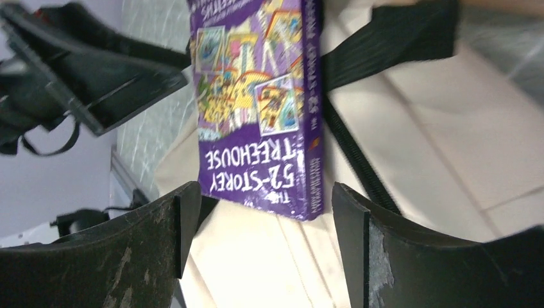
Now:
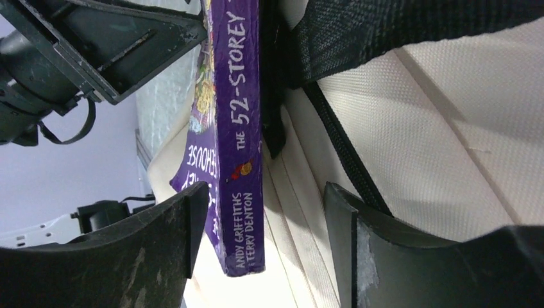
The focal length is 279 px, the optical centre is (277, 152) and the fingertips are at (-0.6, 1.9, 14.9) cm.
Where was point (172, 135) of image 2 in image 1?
[177, 142]
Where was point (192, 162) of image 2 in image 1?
[216, 165]
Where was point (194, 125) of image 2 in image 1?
[206, 134]
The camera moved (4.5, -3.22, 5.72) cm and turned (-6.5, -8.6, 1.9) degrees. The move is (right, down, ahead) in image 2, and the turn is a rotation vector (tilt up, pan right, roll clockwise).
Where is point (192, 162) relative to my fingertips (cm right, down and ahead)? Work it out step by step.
In image 1: (216, 165)
Lens distortion: small
With the camera's turn undone = (216, 165) rotated by (6.5, 8.6, -1.9) degrees = (259, 135)
Shift in x = 259 - 192 = 67 px
Pixels from centre = 259 - 277 = -18 px
Depth = (focal length × move right - pixels from centre × move ahead) / shift = (279 × 4.5 - (-18) × 5.72) / 67 = (1255.5 - (-102.96)) / 67 = 1358.46 / 67 = 20.3 cm
Right of the camera = (x - centre x) × depth / focal length = (192 - 277) × 20.3 / 279 = -6.2 cm
Down from the camera = (y - centre y) × depth / focal length = (162 - 152) × 20.3 / 279 = 0.7 cm
From the fingertips = (right, down, depth) - fingertips = (-6.2, 0.7, 20.3) - (-0.6, 1.9, 14.9) = (-5.6, -1.2, 5.4) cm
Between the fingers? no
